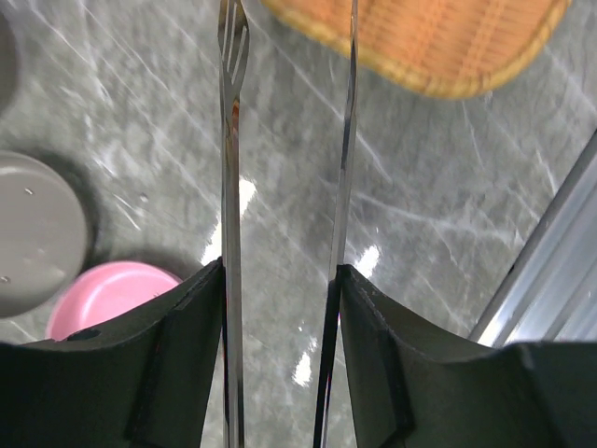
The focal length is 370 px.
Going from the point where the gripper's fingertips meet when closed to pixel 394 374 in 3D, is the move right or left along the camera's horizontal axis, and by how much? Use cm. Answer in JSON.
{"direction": "right", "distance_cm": 2.3}

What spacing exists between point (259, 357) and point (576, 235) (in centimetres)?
24.1

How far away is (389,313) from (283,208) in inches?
6.77

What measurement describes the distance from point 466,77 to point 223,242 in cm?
18.8

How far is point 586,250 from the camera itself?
0.820 ft

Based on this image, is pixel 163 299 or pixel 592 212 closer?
pixel 163 299

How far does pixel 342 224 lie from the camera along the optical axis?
0.26 m

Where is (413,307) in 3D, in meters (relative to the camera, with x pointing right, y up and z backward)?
(0.084, -0.059, -0.263)

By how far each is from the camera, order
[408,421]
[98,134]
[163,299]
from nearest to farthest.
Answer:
[408,421], [163,299], [98,134]

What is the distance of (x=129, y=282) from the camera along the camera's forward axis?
26.2 cm

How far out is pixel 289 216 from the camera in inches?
10.14

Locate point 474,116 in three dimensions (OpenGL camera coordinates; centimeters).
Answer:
(11.8, 7.3, -24.1)

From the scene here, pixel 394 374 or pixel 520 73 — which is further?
pixel 520 73

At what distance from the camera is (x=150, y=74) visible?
24.8 cm

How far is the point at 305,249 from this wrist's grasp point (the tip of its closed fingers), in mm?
112

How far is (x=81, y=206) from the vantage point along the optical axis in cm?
25.7

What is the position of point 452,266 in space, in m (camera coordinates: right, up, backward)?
(0.110, -0.028, -0.257)

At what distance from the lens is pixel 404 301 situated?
0.862 feet

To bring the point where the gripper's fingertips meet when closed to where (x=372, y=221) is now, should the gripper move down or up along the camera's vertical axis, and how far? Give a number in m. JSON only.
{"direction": "up", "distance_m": 0.021}

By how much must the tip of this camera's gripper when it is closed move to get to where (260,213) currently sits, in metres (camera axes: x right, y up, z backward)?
(-0.020, 0.027, -0.109)

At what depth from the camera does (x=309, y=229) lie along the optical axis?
258 mm

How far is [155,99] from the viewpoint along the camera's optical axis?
250 mm

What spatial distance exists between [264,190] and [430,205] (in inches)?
4.54

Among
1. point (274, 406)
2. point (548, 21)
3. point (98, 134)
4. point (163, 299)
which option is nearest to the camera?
point (163, 299)

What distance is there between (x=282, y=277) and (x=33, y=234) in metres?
0.18

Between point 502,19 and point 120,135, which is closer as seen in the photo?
point 502,19

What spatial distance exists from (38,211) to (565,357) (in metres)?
0.31
